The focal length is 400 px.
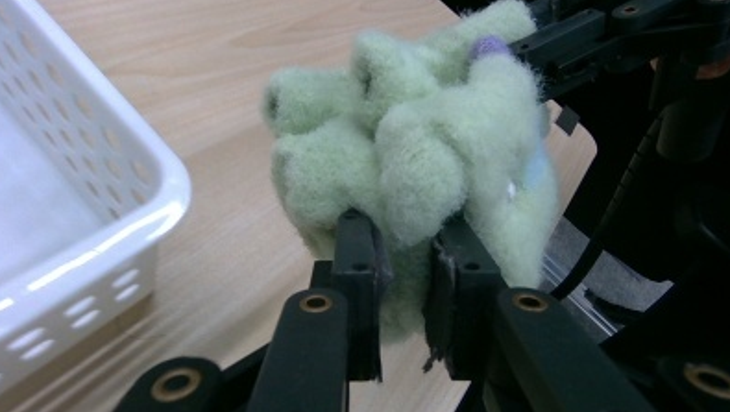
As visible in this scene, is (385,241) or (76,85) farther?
(76,85)

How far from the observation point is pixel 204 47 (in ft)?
0.86

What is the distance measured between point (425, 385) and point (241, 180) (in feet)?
0.47

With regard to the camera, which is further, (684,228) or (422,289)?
(684,228)

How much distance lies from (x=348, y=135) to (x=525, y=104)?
0.04 meters

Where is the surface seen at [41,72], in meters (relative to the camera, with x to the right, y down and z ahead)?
(-0.109, -0.045, 0.135)

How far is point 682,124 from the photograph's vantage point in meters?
0.20

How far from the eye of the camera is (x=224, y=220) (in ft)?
0.66

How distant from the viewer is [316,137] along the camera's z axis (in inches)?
3.66

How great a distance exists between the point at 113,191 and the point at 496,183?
134mm

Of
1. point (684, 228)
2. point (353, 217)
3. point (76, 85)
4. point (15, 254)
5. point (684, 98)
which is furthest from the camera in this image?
point (684, 228)

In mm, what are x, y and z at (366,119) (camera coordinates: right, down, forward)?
(0, -20, 92)

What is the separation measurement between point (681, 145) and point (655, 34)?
0.10 metres

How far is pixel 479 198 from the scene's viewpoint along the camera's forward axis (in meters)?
0.08

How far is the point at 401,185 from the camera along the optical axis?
78mm

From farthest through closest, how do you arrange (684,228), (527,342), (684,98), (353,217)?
(684,228), (684,98), (353,217), (527,342)

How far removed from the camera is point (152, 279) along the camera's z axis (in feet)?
0.52

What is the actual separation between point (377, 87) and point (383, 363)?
0.15 metres

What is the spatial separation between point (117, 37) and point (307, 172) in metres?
0.22

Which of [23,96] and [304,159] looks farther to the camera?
[23,96]

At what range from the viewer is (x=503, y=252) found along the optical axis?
3.57 inches

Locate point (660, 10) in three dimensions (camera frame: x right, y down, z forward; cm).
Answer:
(9.8, -6.5, 13.2)

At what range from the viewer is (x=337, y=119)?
96 millimetres
